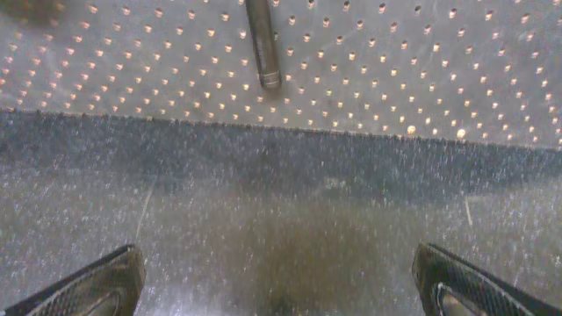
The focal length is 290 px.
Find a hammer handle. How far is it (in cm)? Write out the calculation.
Pixel: (262, 44)
Edges: (253, 46), (275, 42)
Apparent size = √((275 - 253)² + (46 - 42)²) = 22 px
Physical size ≈ 1.8 cm
Distance = focal length × physical size / apparent size = 290 × 1.8 / 22 = 23.7 cm
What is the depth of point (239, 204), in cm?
26.7
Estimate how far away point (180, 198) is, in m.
0.269
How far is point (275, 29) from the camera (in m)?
0.222
